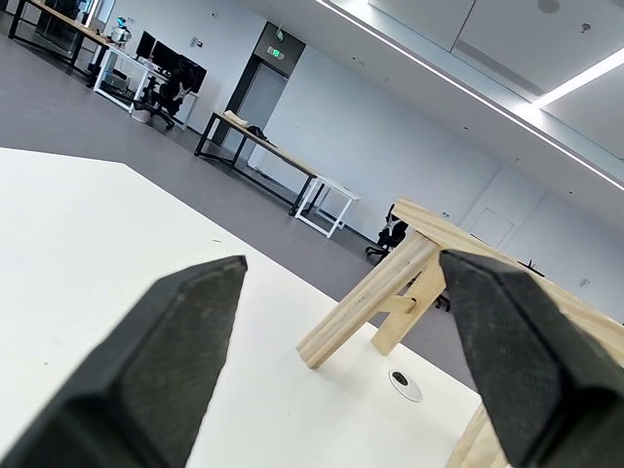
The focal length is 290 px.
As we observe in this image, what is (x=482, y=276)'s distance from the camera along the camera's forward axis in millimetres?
72

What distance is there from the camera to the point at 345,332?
1.181ft

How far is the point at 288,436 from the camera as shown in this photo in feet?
0.880

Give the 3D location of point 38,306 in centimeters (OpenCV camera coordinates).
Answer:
(-24.2, 4.8, 24.4)

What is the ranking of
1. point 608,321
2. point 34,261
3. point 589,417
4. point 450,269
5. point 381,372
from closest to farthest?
1. point 589,417
2. point 450,269
3. point 608,321
4. point 34,261
5. point 381,372

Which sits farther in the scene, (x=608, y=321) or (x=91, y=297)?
(x=91, y=297)

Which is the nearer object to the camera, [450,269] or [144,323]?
[144,323]

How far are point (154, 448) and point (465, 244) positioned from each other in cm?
29.1

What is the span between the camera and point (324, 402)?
0.336m

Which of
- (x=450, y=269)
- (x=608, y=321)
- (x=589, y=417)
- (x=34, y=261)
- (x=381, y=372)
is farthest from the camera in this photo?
(x=381, y=372)

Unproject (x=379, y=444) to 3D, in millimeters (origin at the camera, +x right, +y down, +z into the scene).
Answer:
(54, 215, 326)

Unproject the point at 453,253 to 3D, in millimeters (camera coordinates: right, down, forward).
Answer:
(37, 1, 88)

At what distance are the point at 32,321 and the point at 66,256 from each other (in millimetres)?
105

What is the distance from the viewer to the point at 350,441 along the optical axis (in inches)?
12.03

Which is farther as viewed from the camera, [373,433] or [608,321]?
[373,433]

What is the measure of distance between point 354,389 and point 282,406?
0.410 ft

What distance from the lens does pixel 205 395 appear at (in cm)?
7.1

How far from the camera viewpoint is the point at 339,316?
36.9cm

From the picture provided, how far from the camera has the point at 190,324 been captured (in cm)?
6.5

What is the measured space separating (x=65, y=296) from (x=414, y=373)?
505 millimetres

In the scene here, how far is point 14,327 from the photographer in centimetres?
21.7

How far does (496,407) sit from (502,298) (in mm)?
24

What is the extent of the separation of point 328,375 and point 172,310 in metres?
0.358
